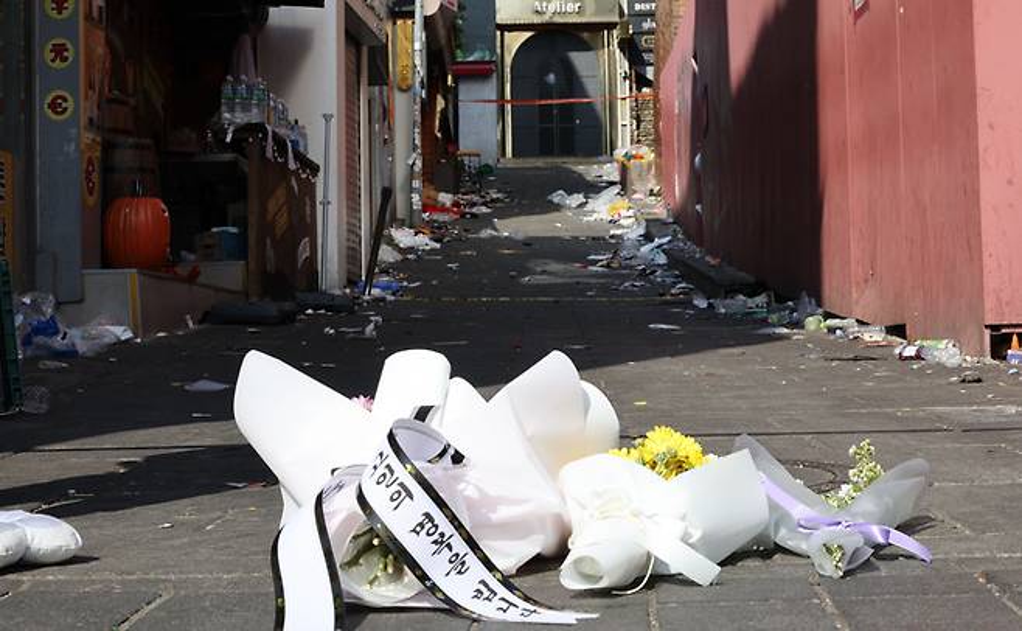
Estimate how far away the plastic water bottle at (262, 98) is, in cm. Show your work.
Edges: (260, 79), (262, 122)
Real span: about 38.1 cm
Span in the image = sqrt((262 - 260)^2 + (122 - 79)^2) = 43 px
Focal length: about 1450 px
Depth = focal length * real span / span in the image = 1450 * 38.1 / 43 = 1284.8 cm
